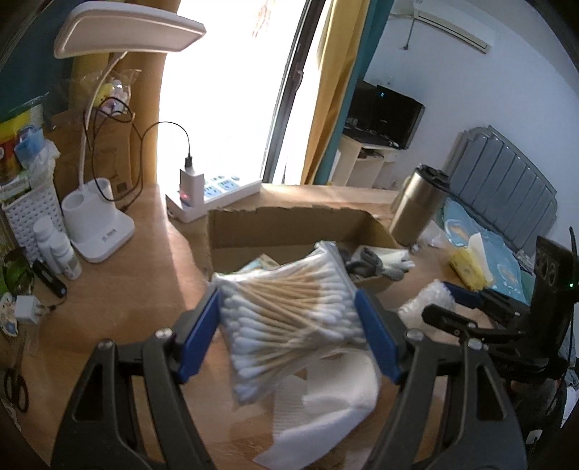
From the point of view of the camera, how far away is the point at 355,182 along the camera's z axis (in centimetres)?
153.5

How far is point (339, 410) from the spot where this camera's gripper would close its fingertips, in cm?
12.0

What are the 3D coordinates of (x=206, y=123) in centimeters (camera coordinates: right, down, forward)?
(-44.0, -59.7, 104.2)

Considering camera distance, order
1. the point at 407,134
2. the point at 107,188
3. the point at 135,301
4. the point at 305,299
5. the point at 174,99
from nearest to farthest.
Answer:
the point at 305,299, the point at 135,301, the point at 107,188, the point at 174,99, the point at 407,134

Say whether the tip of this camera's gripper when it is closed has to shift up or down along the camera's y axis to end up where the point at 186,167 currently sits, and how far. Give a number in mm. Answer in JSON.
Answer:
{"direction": "up", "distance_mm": 137}

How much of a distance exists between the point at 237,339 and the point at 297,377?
153mm

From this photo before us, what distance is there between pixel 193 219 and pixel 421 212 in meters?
0.415

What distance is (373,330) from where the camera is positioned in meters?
0.086

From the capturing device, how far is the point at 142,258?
0.259 meters

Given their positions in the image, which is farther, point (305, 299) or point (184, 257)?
point (184, 257)

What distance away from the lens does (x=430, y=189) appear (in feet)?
1.119

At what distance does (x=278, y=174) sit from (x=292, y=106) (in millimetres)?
465

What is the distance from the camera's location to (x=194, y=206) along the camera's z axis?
0.329 metres

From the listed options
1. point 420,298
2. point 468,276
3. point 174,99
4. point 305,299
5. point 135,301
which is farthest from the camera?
point 174,99

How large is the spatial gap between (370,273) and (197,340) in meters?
0.239

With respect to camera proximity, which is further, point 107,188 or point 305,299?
point 107,188

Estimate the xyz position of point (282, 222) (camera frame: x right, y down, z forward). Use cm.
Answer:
(-0.6, -1.6, 31.7)

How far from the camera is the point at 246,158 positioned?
1.330 metres

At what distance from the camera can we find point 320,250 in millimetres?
141

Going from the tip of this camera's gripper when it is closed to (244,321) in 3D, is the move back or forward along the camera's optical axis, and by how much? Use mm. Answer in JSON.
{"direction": "back", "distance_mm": 33}

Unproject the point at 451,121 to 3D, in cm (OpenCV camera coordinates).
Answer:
(148.9, -102.2, 141.5)

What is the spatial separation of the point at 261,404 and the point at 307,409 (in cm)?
5.3

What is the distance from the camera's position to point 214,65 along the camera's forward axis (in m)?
0.829

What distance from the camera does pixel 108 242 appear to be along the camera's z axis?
0.242m

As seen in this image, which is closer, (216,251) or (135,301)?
(135,301)

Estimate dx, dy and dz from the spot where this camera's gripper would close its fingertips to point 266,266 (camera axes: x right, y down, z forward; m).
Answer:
(-0.026, 0.005, 0.140)

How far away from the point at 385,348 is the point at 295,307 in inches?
1.93
